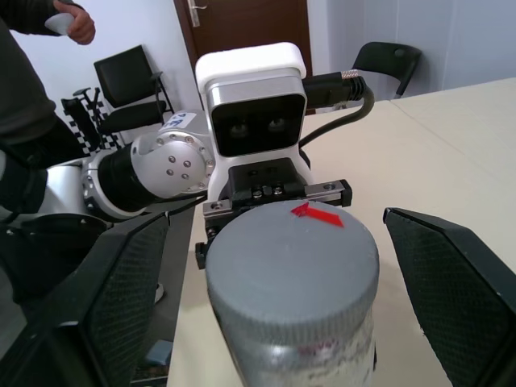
[request] How wide does the hand have to open to take the round grey lid?
(A) 5 cm
(B) 2 cm
(C) 3 cm
[reply] (A) 5 cm
[request] What's the depth to the round grey lid?
(A) 1 cm
(B) 4 cm
(C) 8 cm
(D) 2 cm
[reply] (C) 8 cm
